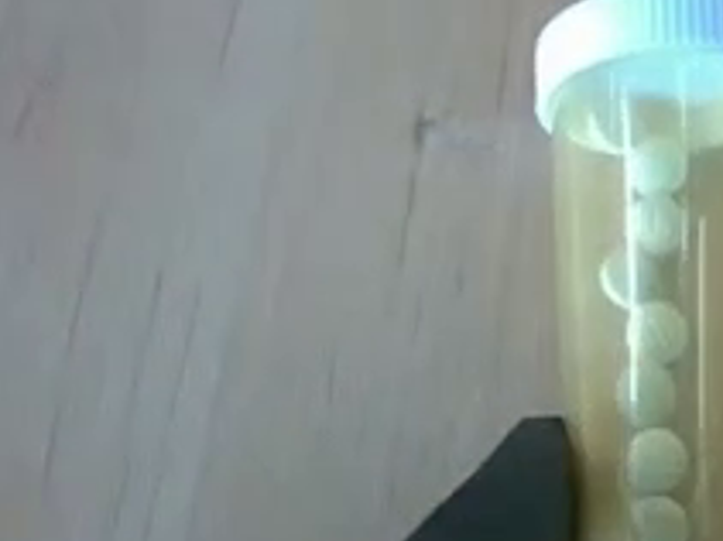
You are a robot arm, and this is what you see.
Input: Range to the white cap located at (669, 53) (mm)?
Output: Estimated at 95 millimeters.
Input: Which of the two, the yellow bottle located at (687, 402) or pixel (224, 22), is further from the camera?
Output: That would be pixel (224, 22).
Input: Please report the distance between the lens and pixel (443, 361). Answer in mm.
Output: 115 millimeters.
